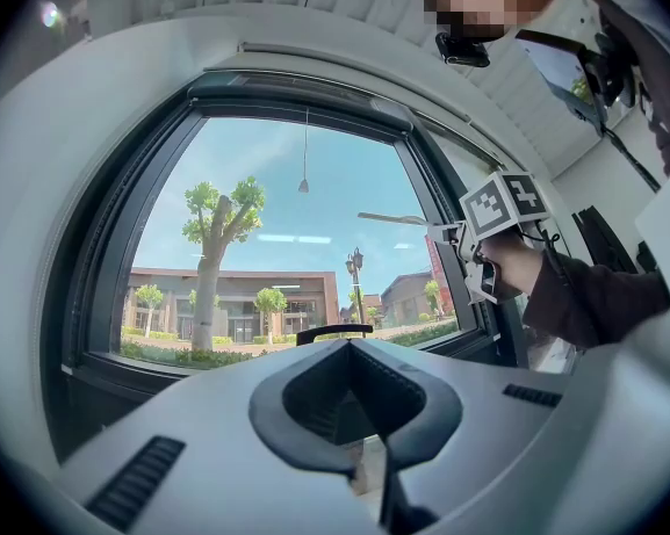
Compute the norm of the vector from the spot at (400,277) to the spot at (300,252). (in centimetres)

23.2

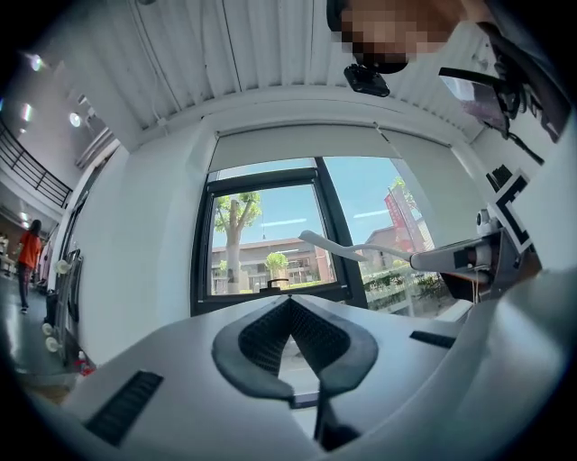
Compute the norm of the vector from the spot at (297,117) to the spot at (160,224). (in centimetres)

147.6

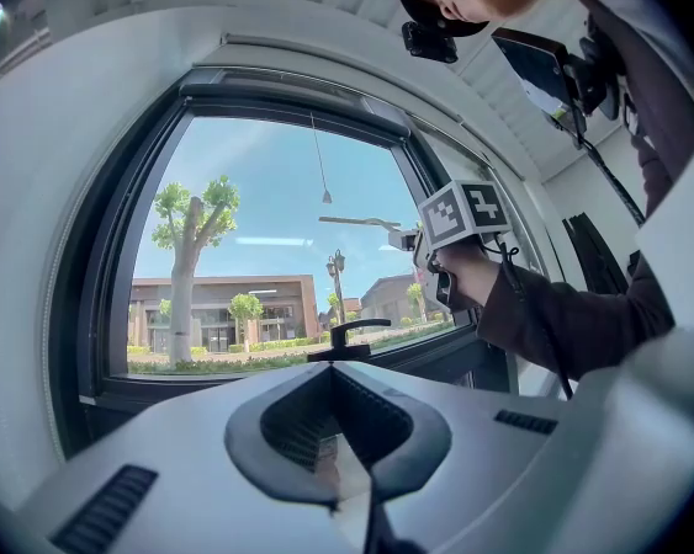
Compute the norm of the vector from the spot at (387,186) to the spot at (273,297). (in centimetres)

52.0

